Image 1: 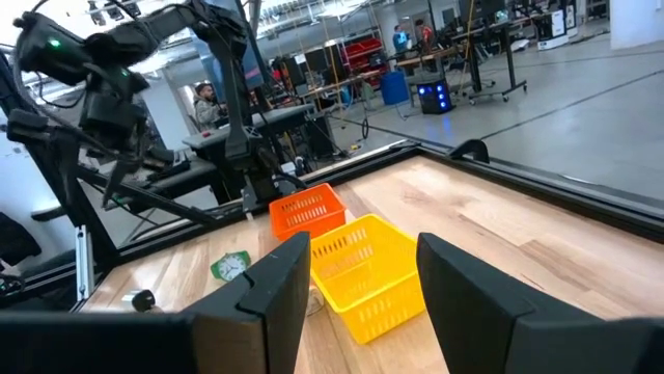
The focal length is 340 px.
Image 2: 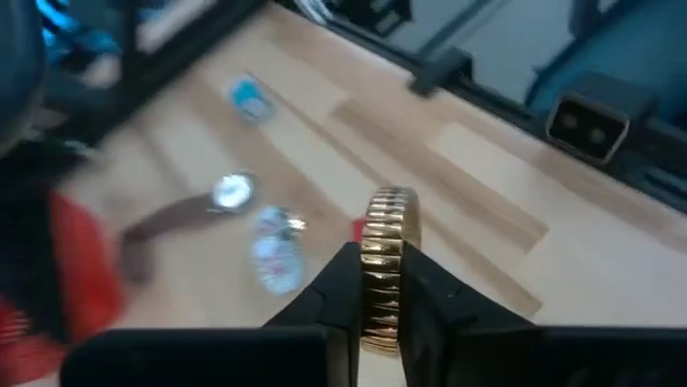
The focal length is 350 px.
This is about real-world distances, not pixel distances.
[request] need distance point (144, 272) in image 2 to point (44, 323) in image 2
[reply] The distance is about 0.18m.
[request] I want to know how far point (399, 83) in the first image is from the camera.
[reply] Maybe 4.65m.
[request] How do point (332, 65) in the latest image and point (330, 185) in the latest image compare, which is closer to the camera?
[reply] Point (330, 185) in the latest image is closer to the camera.
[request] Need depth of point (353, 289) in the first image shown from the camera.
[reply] It's about 0.41m away.
